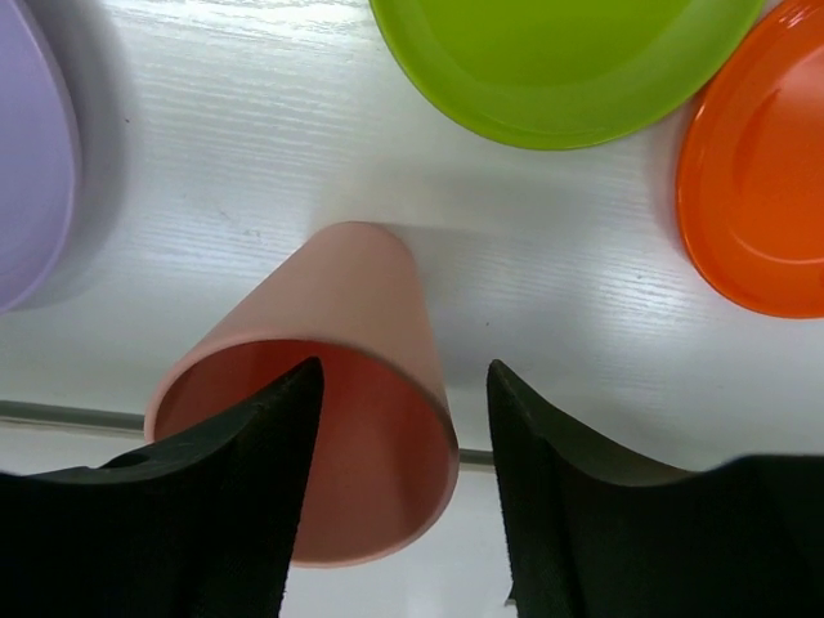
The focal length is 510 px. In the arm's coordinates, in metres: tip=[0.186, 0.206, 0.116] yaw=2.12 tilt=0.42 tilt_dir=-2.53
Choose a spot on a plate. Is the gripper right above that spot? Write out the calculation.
Plate: pixel (751, 168)
Where the gripper would land: (413, 297)
Gap right in the image ≈ 0.148 m
Gap up in the image ≈ 0.039 m
Image right, in the arm's axes = (cos(yaw), sin(yaw)) = (cos(2.12), sin(2.12)) = (-0.522, 0.853)
Image up, in the arm's axes = (-sin(yaw), cos(yaw)) = (-0.853, -0.522)
Move = gap right × image right + gap up × image up = 0.148 × (-0.522, 0.853) + 0.039 × (-0.853, -0.522) = (-0.111, 0.106) m
Goal = tip + move = (0.186, 0.206) + (-0.111, 0.106) = (0.075, 0.312) m
Distance to move = √((-0.111)² + 0.106²) = 0.153 m
Lined up (within 0.02 m)? 0.153 ≥ 0.02, so no
